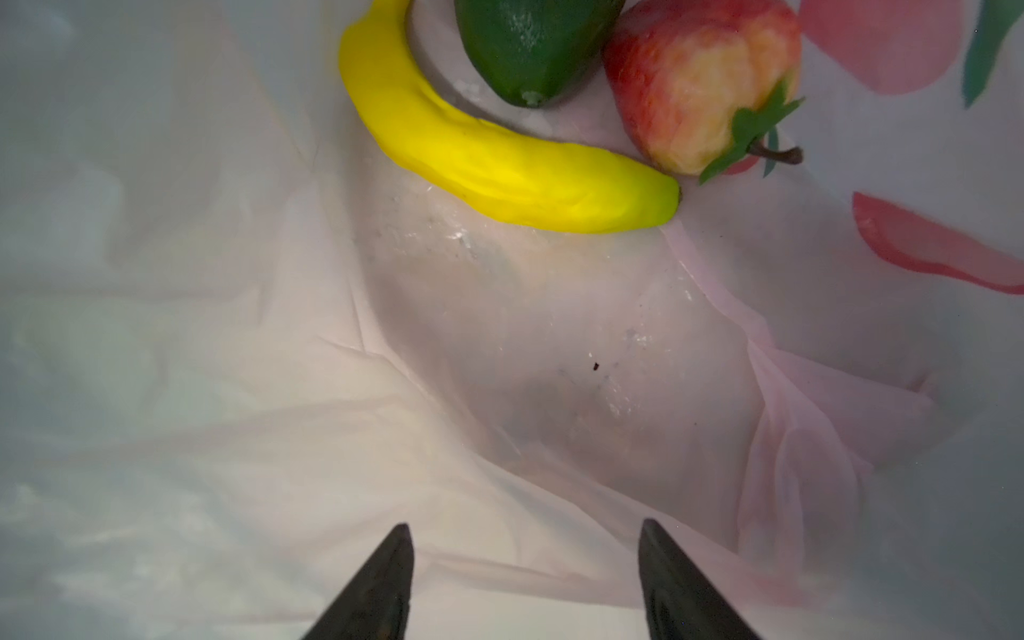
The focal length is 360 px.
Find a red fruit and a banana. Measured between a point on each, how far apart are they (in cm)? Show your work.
Red fruit: pixel (704, 83), depth: about 12.7 cm
Banana: pixel (499, 166), depth: about 15.1 cm
Offset across the image: about 7.6 cm
Depth offset = 15.1 - 12.7 = 2.4 cm
Distance = sqrt(offset across the image^2 + depth offset^2) = sqrt(7.6^2 + 2.4^2) = 8.0 cm
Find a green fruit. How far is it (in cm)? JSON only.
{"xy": [527, 45], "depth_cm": 13.5}
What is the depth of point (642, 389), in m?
0.168
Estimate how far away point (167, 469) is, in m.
0.178
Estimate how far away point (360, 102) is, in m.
0.158
